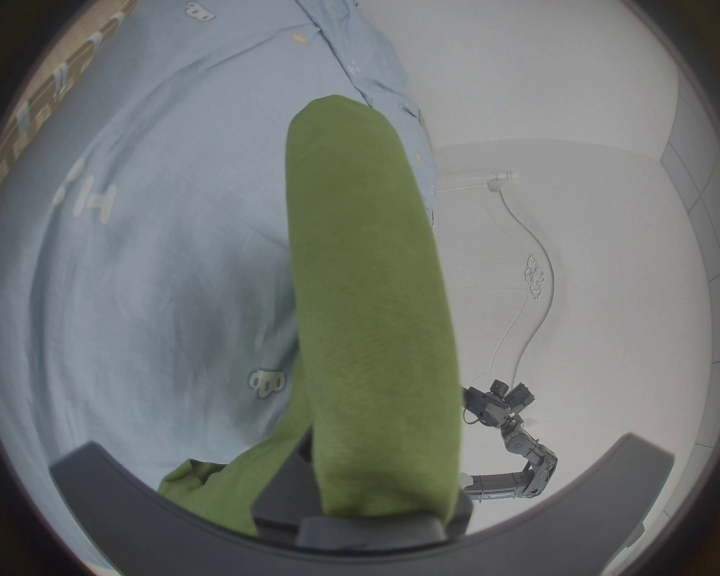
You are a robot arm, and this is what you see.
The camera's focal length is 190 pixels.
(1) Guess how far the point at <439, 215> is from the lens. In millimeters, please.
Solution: The depth is 1127 mm.
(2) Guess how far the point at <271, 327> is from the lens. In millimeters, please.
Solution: The depth is 200 mm.
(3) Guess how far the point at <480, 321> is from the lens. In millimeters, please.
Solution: The depth is 842 mm.
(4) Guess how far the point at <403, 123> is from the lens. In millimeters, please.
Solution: The depth is 483 mm.
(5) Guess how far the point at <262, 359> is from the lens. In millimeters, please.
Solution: The depth is 187 mm.
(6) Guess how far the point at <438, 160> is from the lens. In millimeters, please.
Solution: The depth is 1348 mm.
